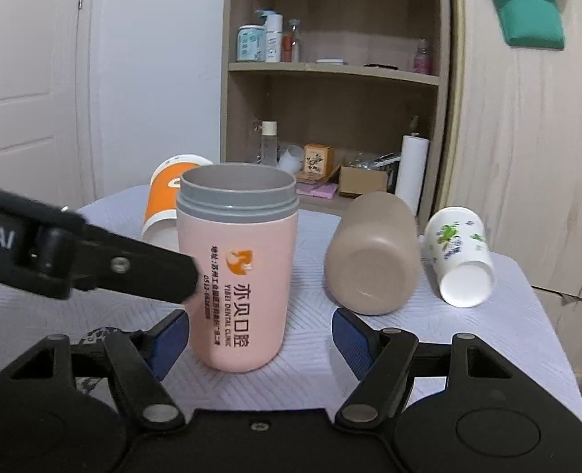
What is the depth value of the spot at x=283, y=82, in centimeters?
roughly 92.8 centimeters
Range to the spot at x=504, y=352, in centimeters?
roughly 21.9 centimeters
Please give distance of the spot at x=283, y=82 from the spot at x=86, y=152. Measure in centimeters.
roughly 95.9 centimeters
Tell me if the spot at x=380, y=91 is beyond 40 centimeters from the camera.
yes
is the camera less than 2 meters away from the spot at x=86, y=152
yes
